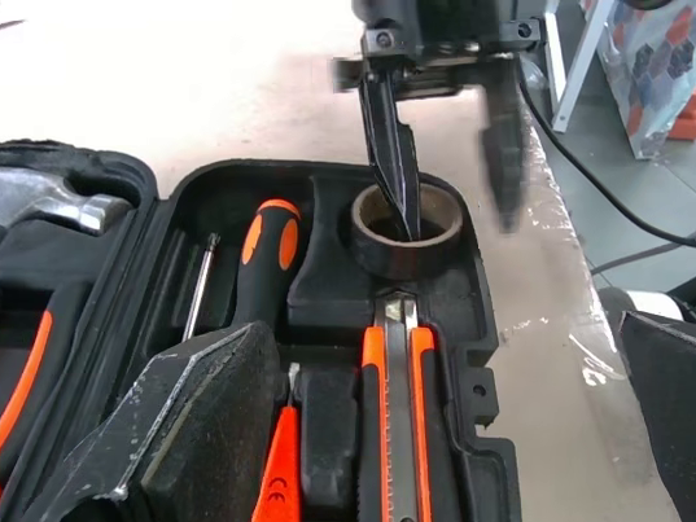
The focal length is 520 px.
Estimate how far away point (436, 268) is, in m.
0.219
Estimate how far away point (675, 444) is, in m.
0.082
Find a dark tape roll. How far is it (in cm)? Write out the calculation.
Position in the image: (414, 246)
Edge pixels: (352, 233), (462, 230)
Size in pixels = sqrt((462 - 352)^2 + (233 - 230)^2) = 110 px
Physical size: about 4.6 cm
Depth = focal length * physical size / size in pixels = 520 * 4.6 / 110 = 21.7 cm
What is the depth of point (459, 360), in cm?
19.0
